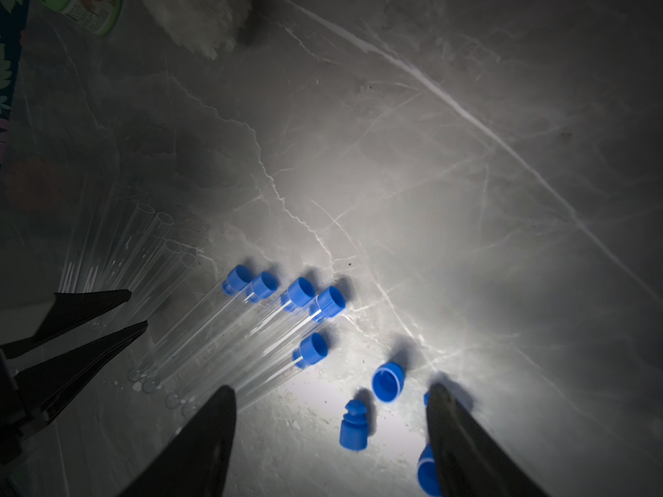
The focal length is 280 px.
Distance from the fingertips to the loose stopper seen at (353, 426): three inches.
